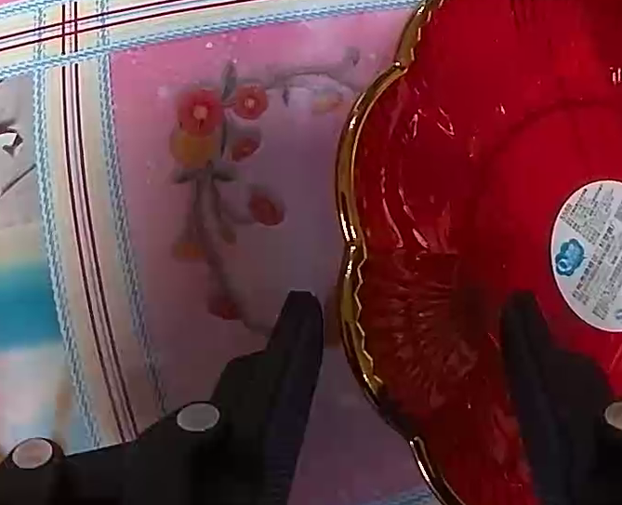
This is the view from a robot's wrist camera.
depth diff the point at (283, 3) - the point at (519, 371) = 5 centimetres
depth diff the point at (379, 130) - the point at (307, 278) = -2 centimetres
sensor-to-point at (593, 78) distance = 14 centimetres
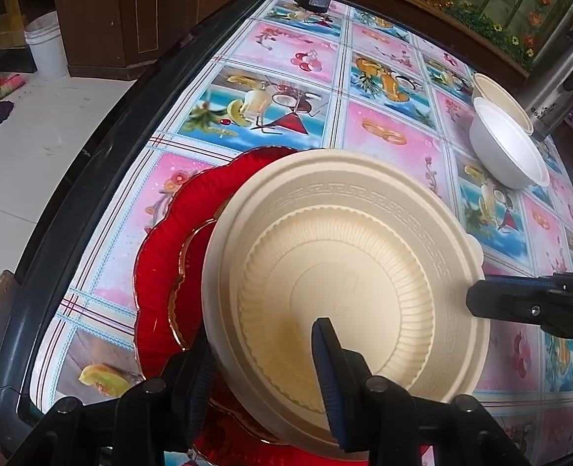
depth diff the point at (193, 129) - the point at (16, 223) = -59 centimetres
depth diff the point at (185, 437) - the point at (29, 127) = -97 centimetres
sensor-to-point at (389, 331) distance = 16 centimetres
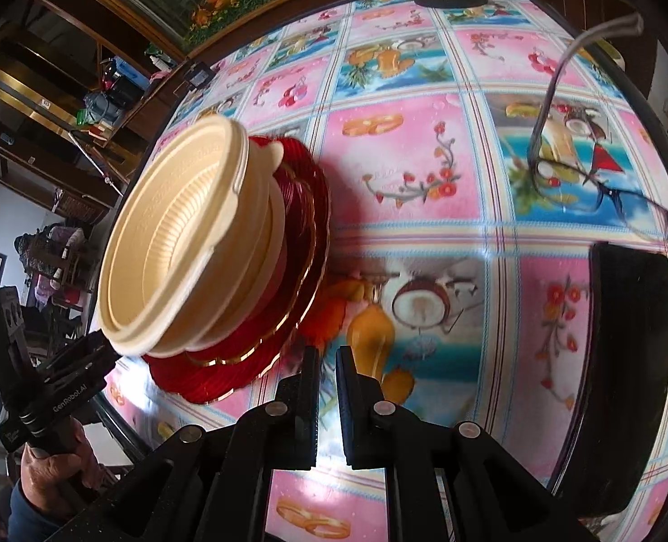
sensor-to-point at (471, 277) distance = 14 centimetres
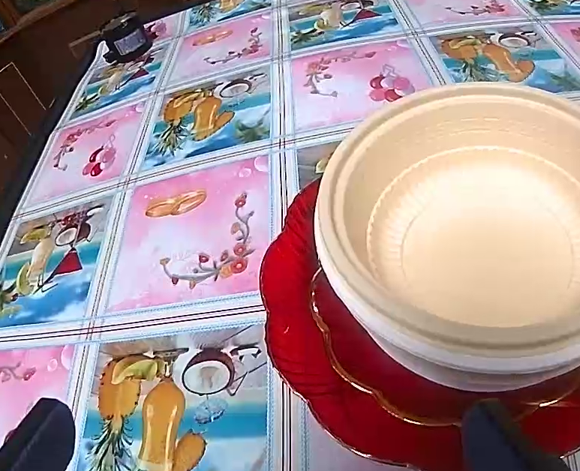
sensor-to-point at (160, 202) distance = 37 centimetres
